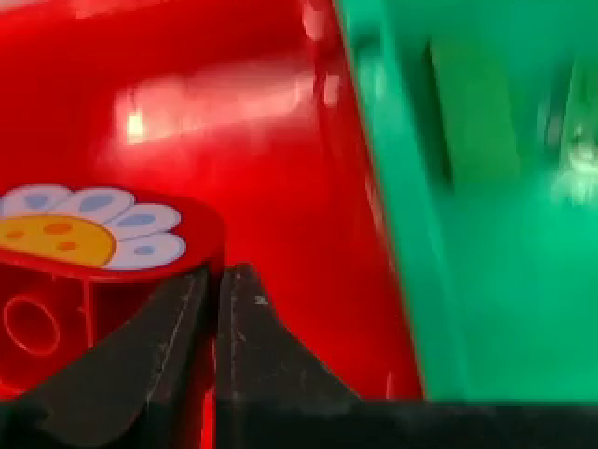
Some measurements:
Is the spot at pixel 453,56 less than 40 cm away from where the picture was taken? yes
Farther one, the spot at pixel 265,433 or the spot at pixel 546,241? the spot at pixel 546,241
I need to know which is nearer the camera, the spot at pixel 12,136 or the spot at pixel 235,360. the spot at pixel 235,360
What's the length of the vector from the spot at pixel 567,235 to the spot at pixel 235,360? 17.3 cm
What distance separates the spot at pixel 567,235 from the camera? 23.8 cm
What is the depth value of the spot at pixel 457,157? 21.4 cm
